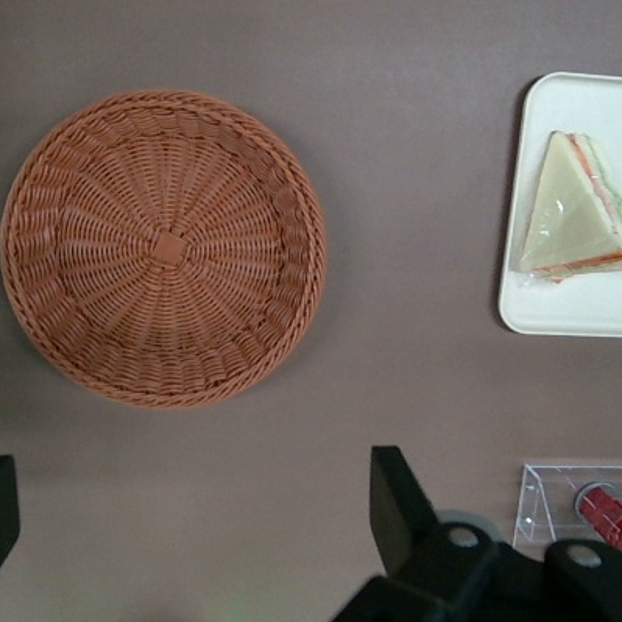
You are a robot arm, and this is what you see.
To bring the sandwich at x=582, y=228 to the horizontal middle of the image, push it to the left.
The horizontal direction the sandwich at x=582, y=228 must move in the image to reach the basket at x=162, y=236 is left.
